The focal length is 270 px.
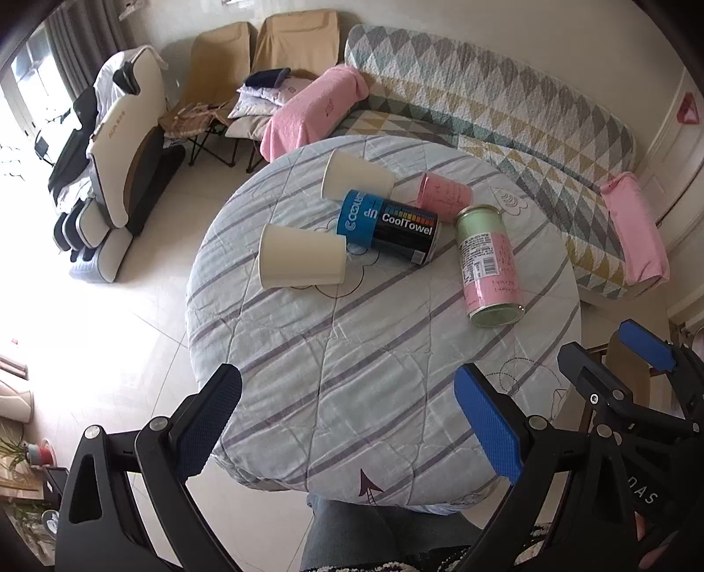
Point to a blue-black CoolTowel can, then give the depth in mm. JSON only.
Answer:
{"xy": [390, 226], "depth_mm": 284}

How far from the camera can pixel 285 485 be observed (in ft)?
0.756

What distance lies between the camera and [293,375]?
0.268 meters

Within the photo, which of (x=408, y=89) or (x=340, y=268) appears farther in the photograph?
(x=408, y=89)

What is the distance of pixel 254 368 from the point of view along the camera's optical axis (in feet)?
0.886

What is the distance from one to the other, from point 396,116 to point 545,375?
124.2 centimetres

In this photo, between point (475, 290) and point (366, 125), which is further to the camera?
point (366, 125)

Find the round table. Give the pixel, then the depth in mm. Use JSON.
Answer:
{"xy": [374, 396], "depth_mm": 257}

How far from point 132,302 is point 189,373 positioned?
577mm

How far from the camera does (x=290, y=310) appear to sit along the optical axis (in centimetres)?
30.0

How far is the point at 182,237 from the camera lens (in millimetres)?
1273

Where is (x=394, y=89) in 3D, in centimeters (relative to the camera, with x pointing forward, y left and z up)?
(100.2, -22.7, 93.5)

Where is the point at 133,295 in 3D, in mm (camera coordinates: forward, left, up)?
(1127, 1141, -29)

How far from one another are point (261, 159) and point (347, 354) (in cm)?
154.3

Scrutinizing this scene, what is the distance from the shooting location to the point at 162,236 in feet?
4.219

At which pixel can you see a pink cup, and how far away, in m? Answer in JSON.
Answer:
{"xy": [445, 196], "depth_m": 0.305}

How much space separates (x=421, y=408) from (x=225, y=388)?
215mm

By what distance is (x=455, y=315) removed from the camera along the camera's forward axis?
0.293m

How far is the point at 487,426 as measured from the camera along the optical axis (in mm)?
77

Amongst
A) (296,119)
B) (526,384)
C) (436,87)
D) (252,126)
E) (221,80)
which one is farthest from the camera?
(221,80)
